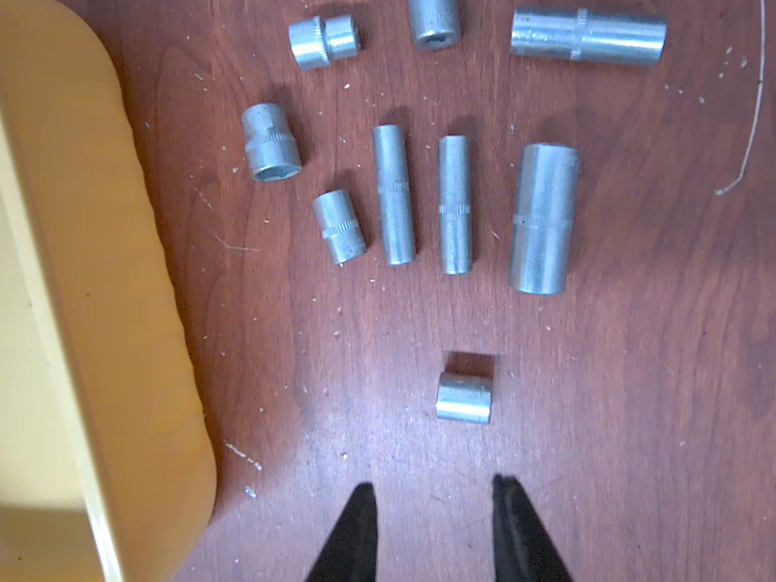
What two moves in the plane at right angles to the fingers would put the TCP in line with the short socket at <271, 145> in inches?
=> left: 2.5; up: 1.7
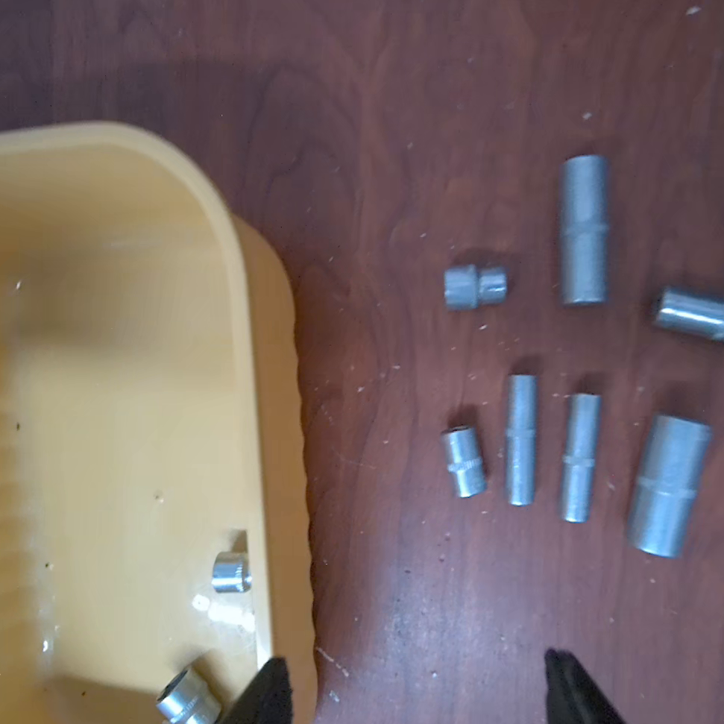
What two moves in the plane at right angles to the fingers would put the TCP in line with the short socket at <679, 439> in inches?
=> right: 3.3; up: 0.1
